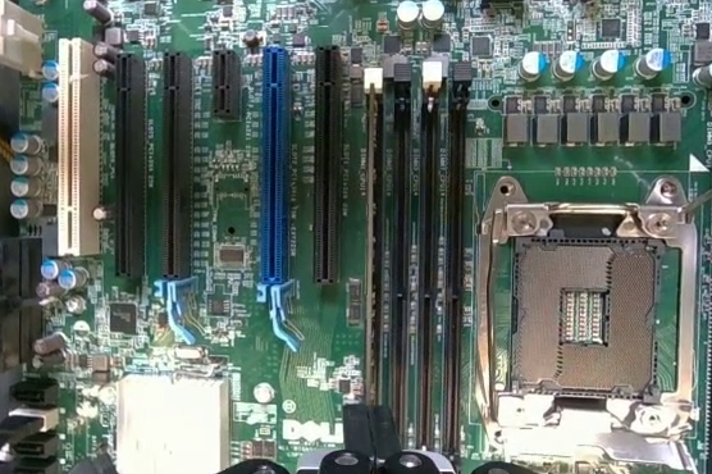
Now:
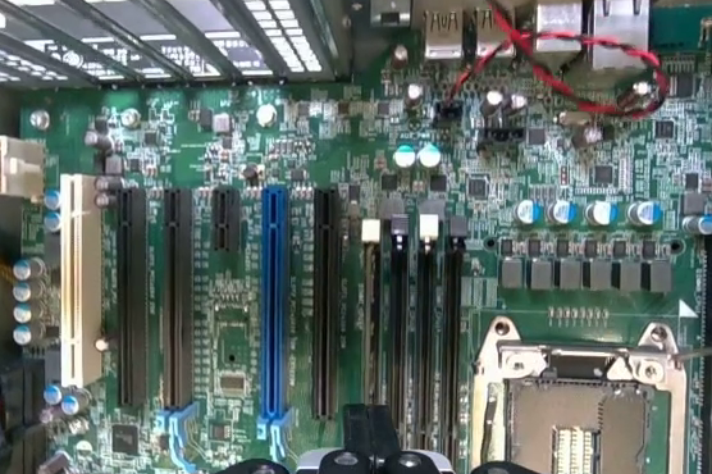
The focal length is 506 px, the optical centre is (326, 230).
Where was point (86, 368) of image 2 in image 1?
[83, 240]
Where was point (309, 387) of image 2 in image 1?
[310, 255]
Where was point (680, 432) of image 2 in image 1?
[691, 290]
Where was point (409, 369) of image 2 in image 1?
[412, 235]
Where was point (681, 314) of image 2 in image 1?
[692, 169]
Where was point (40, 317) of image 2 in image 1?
[37, 194]
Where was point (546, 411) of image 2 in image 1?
[553, 272]
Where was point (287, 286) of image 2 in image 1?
[288, 151]
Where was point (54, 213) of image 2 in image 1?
[52, 83]
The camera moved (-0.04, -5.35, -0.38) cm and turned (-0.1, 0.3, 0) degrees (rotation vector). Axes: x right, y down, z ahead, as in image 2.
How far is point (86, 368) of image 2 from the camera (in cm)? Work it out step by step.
Match in image 1: (83, 240)
Lens distortion: small
With the camera's turn undone = (83, 240) rotated by (0.1, -0.3, 0) degrees = (80, 239)
Disparity in y = 239 - 368 = -129 px
Pixels from centre = 239 - 230 = 9 px
Depth = (focal length * move down - pixels from centre * move ahead) / disparity = (506 * (-5.35) - 9 * (-0.38)) / (-129) = (-2707.1 - (-3.42)) / (-129) = -2703.68 / (-129) = 21.0 cm
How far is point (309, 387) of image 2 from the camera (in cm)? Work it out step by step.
Match in image 1: (310, 255)
Lens distortion: small
With the camera's turn undone = (310, 255) rotated by (0.1, -0.3, 0) degrees = (307, 254)
Disparity in y = 254 - 387 = -133 px
Pixels from centre = 254 - 230 = 24 px
Depth = (focal length * move down - pixels from centre * move ahead) / disparity = (506 * (-5.35) - 24 * (-0.38)) / (-133) = (-2707.1 - (-9.12)) / (-133) = -2697.98 / (-133) = 20.3 cm
